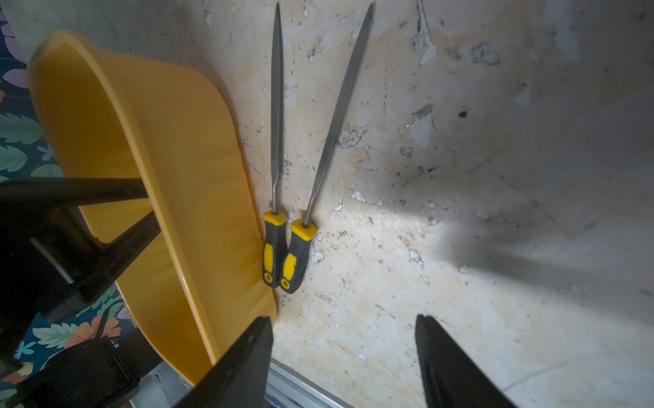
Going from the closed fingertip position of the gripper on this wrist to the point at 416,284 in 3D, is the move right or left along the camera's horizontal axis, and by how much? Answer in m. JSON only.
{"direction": "right", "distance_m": 0.042}

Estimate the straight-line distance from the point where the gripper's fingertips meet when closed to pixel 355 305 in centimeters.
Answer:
6.9

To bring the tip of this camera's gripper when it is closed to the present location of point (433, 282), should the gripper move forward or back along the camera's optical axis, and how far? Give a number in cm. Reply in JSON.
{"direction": "forward", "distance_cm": 3.0}

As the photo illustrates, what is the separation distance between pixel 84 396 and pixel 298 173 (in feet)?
1.250

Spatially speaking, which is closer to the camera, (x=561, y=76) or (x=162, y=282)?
(x=561, y=76)

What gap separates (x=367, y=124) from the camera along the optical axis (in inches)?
4.55

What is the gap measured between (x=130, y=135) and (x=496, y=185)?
163 millimetres

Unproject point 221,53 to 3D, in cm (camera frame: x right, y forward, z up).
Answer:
(-7.2, 14.9, 8.9)

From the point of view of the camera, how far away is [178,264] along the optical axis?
0.122m

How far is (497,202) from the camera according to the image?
0.098m

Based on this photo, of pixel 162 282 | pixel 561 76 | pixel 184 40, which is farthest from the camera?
pixel 162 282

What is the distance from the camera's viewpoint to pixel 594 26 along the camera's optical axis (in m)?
0.070

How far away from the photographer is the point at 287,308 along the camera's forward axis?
0.670ft

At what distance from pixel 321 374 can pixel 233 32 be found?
261 millimetres

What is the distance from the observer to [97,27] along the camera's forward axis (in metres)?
0.216

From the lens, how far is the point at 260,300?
0.596 ft

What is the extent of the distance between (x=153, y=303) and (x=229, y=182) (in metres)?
0.180

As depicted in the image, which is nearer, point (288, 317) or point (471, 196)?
point (471, 196)

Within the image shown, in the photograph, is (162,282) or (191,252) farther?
(162,282)

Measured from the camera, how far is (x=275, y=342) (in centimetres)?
23.6

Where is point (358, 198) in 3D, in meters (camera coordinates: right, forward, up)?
(0.015, 0.132, 0.001)

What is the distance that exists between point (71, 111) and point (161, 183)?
0.145 meters

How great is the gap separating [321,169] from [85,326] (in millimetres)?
685

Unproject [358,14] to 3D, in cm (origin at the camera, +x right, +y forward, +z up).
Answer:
(1.1, 10.2, 7.7)

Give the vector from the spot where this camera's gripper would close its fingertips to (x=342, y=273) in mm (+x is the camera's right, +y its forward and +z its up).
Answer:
(1, 62, 4)

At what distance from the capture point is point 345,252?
0.490 ft

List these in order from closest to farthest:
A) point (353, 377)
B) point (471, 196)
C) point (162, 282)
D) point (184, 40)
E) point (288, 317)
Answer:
point (471, 196) < point (184, 40) < point (353, 377) < point (288, 317) < point (162, 282)
